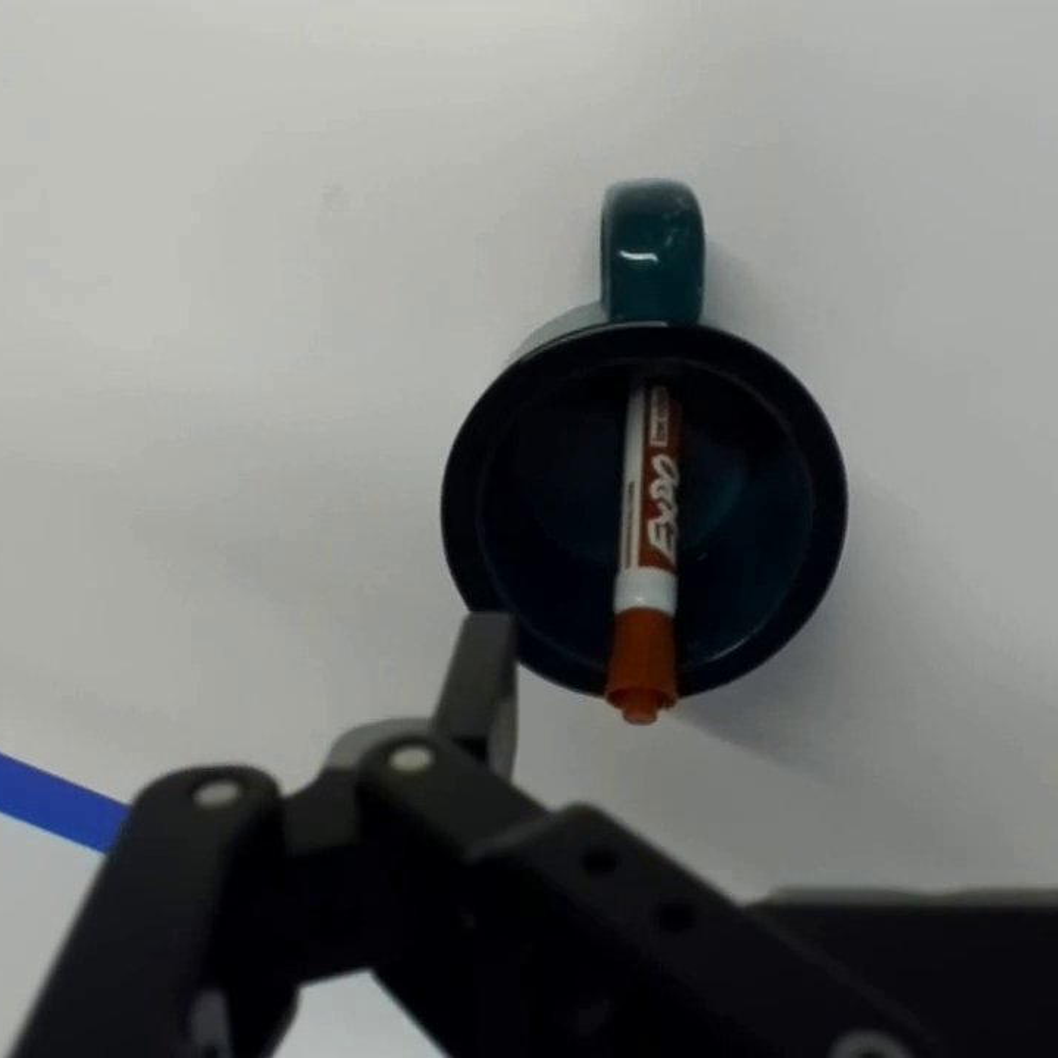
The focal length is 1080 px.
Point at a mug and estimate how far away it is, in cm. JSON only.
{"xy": [535, 460], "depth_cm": 34.5}
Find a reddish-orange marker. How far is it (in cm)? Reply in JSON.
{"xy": [639, 688], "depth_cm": 27.2}
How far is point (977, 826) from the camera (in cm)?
41.3
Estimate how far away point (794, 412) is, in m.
0.27
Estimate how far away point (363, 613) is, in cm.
37.8
